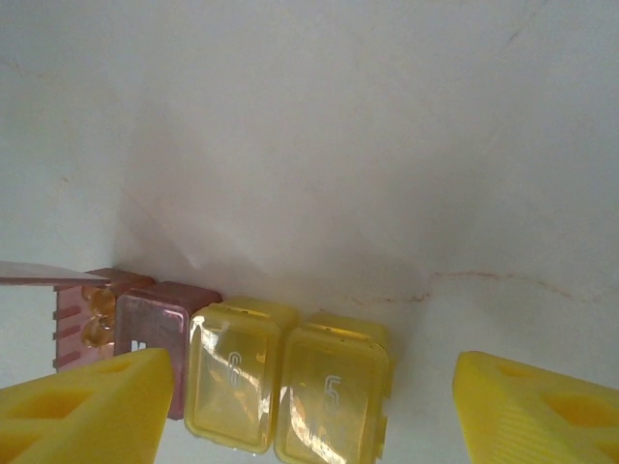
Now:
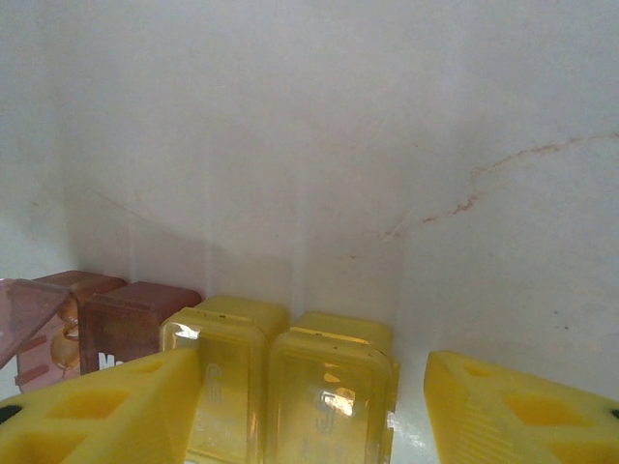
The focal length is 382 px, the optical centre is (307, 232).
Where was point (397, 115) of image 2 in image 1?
[387, 213]
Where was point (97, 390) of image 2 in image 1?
on the gripper
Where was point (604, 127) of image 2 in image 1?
[533, 274]
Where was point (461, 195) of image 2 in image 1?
[418, 289]
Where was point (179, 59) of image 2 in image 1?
[226, 107]
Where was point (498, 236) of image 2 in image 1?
[436, 328]
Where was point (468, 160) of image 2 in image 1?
[430, 265]
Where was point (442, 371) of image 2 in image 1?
on the gripper
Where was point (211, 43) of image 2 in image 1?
[256, 104]
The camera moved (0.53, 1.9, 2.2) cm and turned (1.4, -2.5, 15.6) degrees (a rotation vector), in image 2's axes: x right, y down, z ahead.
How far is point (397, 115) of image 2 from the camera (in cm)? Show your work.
Same point in image 1: (387, 213)
Lens distortion: small
With the camera's turn undone = (387, 213) rotated by (-1.4, 2.5, -15.6) degrees = (397, 199)
Parallax in y = 199 - 115 = 84 px
Pixels from centre = 199 - 232 = -33 px
Depth = (focal length * move down - pixels from centre * move ahead) / parallax = (382 * 1.9 - (-33) * 2.2) / 84 = (725.8 - (-72.6)) / 84 = 798.4 / 84 = 9.5 cm
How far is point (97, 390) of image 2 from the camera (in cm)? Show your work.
Same point in image 1: it moves with the camera, so can't triangulate
Depth ~ 7.2 cm
